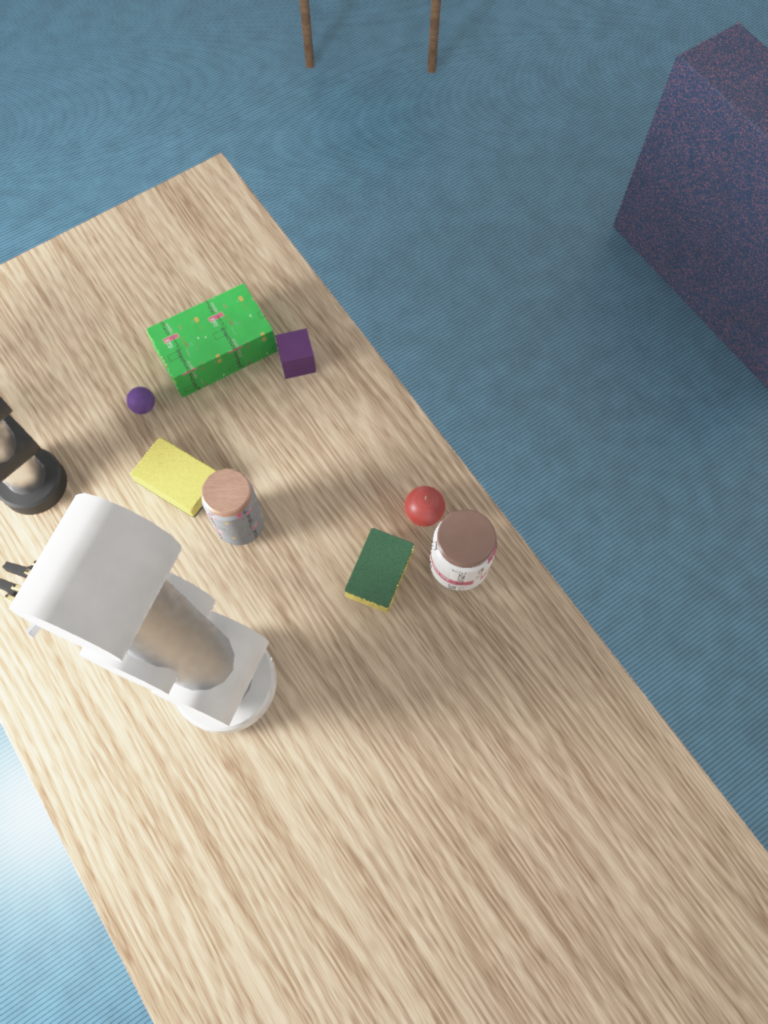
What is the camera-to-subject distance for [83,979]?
175.9 cm

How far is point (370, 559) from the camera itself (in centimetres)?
121.2

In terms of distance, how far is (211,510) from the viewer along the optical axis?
1.138 m

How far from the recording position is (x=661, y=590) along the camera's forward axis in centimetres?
205.9

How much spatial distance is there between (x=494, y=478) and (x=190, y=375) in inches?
41.10

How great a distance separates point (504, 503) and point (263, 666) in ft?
3.648

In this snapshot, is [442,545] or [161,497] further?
[161,497]

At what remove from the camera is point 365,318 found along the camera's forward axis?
2334mm

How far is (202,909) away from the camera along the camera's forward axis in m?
1.080

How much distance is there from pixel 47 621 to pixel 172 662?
216 mm

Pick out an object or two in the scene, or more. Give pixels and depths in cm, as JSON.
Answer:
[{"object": "sponge", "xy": [379, 570], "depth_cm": 120.6}, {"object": "ball", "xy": [140, 400], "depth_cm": 129.6}]

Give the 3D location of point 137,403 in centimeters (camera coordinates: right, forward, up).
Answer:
(-37.4, 129.6, 16.5)

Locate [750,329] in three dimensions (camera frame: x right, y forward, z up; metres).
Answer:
(0.938, 2.185, 0.467)

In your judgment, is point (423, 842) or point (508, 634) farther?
point (508, 634)

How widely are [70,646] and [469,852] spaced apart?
61.4 cm

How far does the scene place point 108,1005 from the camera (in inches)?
68.59

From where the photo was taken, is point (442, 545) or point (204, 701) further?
point (442, 545)

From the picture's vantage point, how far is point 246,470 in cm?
129.8
